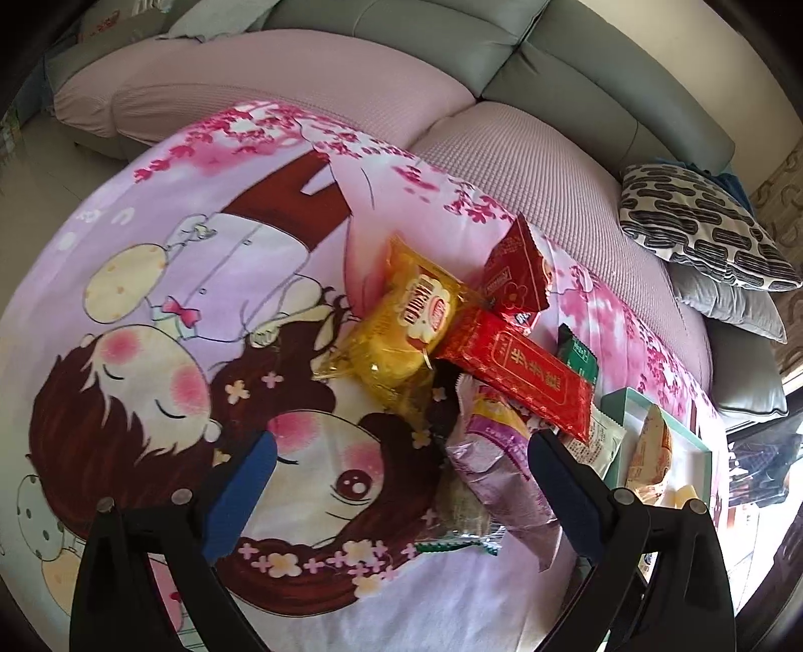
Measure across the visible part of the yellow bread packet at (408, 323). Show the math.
Actual size ≈ 8.3 cm
Opposite edges: (373, 393), (439, 266)
Size in pixels = √((439 - 373)² + (393 - 266)²) = 143 px
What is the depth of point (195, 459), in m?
0.131
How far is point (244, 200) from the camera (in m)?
0.187
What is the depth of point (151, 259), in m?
0.147
